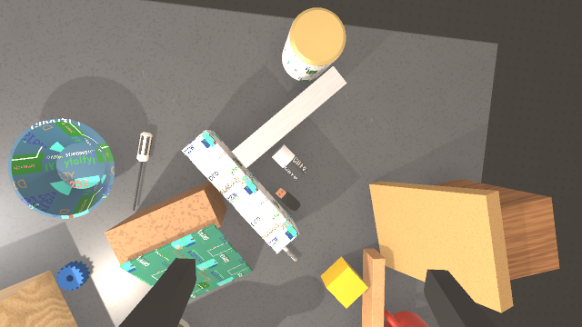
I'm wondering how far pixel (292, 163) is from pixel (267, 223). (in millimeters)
101

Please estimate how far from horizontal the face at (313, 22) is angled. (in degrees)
0

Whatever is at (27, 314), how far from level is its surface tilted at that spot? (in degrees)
90

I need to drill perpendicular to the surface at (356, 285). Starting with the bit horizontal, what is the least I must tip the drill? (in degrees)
90

